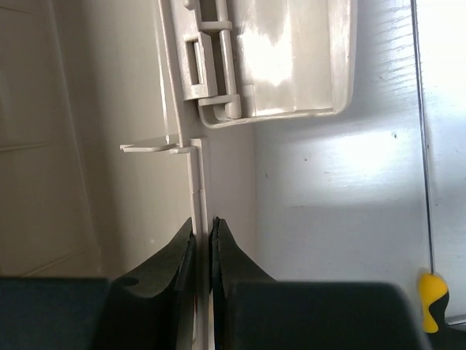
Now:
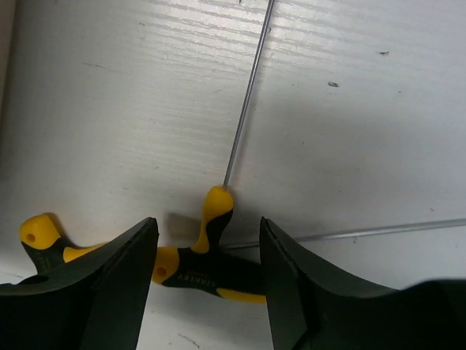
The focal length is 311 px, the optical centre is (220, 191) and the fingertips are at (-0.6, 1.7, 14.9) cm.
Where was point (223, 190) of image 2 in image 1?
[433, 277]
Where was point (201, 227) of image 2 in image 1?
[423, 309]
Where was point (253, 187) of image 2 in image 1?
[458, 267]
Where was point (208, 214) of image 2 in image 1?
[426, 299]
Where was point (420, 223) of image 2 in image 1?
out of view
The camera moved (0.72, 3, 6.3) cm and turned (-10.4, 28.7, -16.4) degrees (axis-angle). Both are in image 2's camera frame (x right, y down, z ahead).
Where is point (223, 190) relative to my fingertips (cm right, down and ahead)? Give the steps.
Match in image 1: (433, 277)
Lens distortion: small
Corrected for the turn = (433, 277) rotated by (10.4, -28.7, 16.4) degrees = (231, 235)
Shift in y = 235 - 190 = 45 px
Pixels from centre = 235 - 191 = 44 px
Depth = (focal length * move down - pixels from centre * move ahead) / shift = (311 * 3 - 44 * 6.3) / 45 = (933 - 277.2) / 45 = 655.8 / 45 = 14.6 cm
Right of the camera = (x - centre x) * depth / focal length = (223 - 220) * 14.6 / 311 = 0.1 cm
Down from the camera = (y - centre y) * depth / focal length = (190 - 191) * 14.6 / 311 = 0.0 cm
Offset = (right, down, depth) - fingertips = (0.1, 0.0, 14.6) - (-0.6, 1.7, 14.9) = (0.7, -1.7, -0.3) cm
Would closing now pinch that exact spot? maybe
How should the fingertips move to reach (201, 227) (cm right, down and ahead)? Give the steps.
Match in image 1: (423, 309)
Lens distortion: small, but there's too little parallax to triangulate reliably
Depth ~ 14.8 cm
Right of the camera = (x - centre x) * depth / focal length = (201 - 220) * 14.8 / 311 = -0.9 cm
Down from the camera = (y - centre y) * depth / focal length = (227 - 191) * 14.8 / 311 = 1.7 cm
Offset = (right, down, depth) - fingertips = (-0.9, 1.7, 14.8) - (-0.6, 1.7, 14.9) = (-0.3, 0.0, -0.1) cm
Would closing now pinch that exact spot? yes
